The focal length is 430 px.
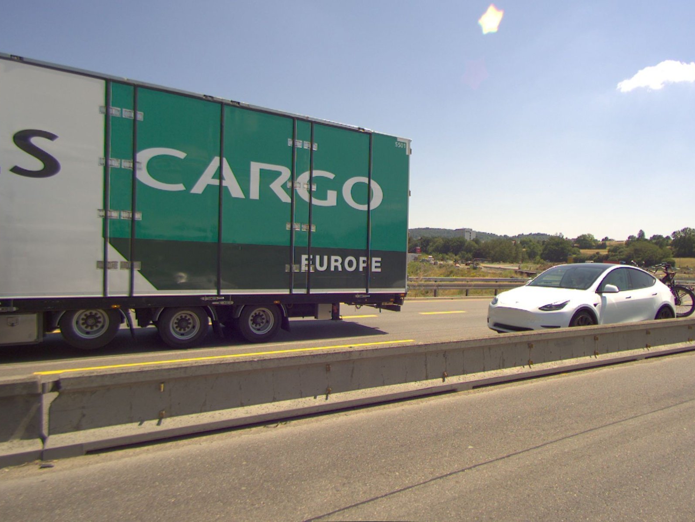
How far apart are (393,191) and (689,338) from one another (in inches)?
250

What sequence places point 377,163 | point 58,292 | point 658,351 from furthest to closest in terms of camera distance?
point 377,163, point 658,351, point 58,292

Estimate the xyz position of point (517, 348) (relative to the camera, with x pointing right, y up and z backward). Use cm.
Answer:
(230, -113, -564)

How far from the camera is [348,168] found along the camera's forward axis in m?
8.61

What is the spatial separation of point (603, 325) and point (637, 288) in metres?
3.02

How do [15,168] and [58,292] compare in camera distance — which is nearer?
[15,168]

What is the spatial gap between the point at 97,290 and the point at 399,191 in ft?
19.1

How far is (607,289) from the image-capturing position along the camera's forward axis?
819cm

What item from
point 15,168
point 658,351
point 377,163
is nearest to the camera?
point 15,168

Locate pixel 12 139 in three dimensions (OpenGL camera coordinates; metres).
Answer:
(-4.61, 1.61, -6.20)

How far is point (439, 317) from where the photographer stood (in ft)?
37.2

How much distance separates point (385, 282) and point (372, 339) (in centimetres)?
150

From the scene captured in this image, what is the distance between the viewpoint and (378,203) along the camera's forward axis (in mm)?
8970

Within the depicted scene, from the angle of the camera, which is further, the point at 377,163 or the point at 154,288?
the point at 377,163

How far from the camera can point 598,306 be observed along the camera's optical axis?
7863mm

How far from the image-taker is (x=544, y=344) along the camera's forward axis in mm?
5855

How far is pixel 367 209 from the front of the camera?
29.0ft

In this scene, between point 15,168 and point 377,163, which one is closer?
point 15,168

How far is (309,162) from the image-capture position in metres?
8.19

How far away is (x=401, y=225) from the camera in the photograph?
9.25 m

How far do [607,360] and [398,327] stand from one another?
4135mm

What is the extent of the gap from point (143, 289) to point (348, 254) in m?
3.69

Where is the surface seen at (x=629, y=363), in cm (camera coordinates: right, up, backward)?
(429, -149, -625)
